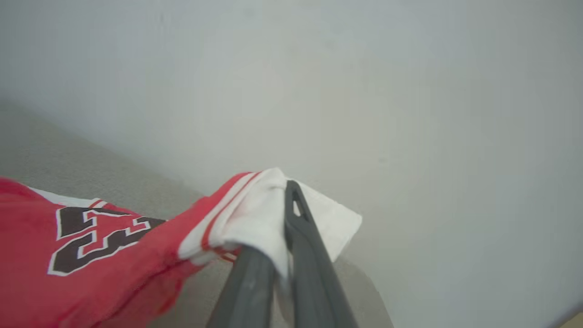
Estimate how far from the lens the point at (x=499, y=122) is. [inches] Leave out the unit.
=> 15.6
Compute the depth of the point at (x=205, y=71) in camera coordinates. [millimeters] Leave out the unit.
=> 421
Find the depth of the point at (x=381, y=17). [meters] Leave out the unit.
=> 0.373
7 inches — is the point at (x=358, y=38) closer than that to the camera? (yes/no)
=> No.
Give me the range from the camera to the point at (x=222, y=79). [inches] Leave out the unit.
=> 16.7
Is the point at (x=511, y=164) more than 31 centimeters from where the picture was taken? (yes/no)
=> Yes.
